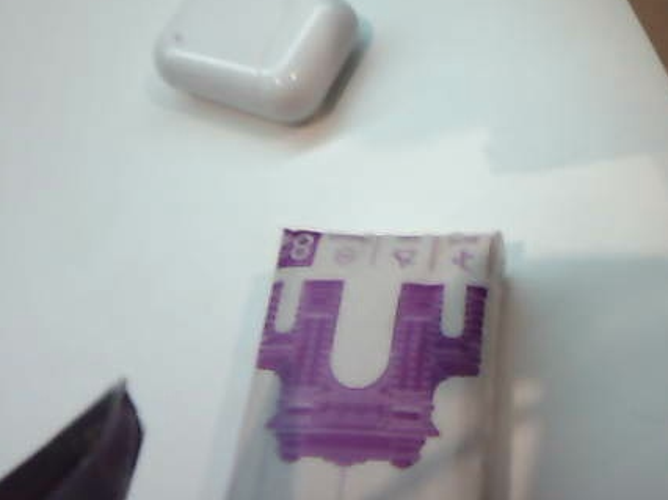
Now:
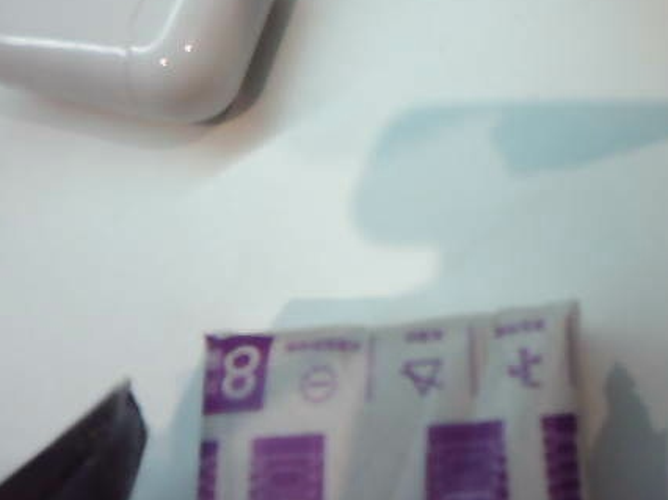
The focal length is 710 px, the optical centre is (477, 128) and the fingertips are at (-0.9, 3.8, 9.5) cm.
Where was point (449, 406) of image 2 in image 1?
[416, 274]
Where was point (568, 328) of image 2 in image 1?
[491, 244]
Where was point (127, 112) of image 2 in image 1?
[251, 110]
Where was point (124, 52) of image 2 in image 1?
[256, 73]
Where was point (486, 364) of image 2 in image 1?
[441, 256]
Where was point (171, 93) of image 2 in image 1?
[281, 100]
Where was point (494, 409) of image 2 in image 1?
[441, 278]
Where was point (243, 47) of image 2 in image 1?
[327, 80]
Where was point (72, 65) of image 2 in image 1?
[224, 76]
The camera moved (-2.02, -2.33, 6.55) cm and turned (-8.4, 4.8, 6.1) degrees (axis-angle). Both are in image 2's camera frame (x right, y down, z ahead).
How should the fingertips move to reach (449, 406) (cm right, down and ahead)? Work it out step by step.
In image 1: (416, 274)
Lens distortion: small
Without the rotation = (416, 274) rotated by (8.4, -4.8, -6.1) degrees = (368, 178)
Parallax in y = 178 - 406 = -228 px
Pixels from centre = 178 - 128 = 50 px
Depth = (focal length · move down - pixels from centre · move ahead) / parallax = (710 · (-2.33) - 50 · 6.55) / (-228) = (-1654.3 - 327.5) / (-228) = -1981.8 / (-228) = 8.7 cm
Right of the camera = (x - centre x) · depth / focal length = (449 - 477) · 8.7 / 710 = -0.3 cm
Down from the camera = (y - centre y) · depth / focal length = (406 - 128) · 8.7 / 710 = 3.4 cm
Offset = (right, down, depth) - fingertips = (-0.3, 3.4, 8.7) - (-0.9, 3.8, 9.5) = (0.6, -0.4, -0.8) cm
Would the fingertips close on that exact spot? yes
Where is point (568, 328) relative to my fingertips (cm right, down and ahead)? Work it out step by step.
In image 1: (491, 244)
Lens distortion: small
Without the rotation = (491, 244) rotated by (8.4, -4.8, -6.1) degrees = (438, 140)
Parallax in y = 140 - 328 = -188 px
Pixels from centre = 140 - 128 = 12 px
Depth = (focal length · move down - pixels from centre · move ahead) / parallax = (710 · (-2.33) - 12 · 6.55) / (-188) = (-1654.3 - 78.6) / (-188) = -1732.9 / (-188) = 9.2 cm
Right of the camera = (x - centre x) · depth / focal length = (568 - 477) · 9.2 / 710 = 1.2 cm
Down from the camera = (y - centre y) · depth / focal length = (328 - 128) · 9.2 / 710 = 2.6 cm
Offset = (right, down, depth) - fingertips = (1.2, 2.6, 9.2) - (-0.9, 3.8, 9.5) = (2.1, -1.2, -0.3) cm
Would the fingertips close on that exact spot? maybe
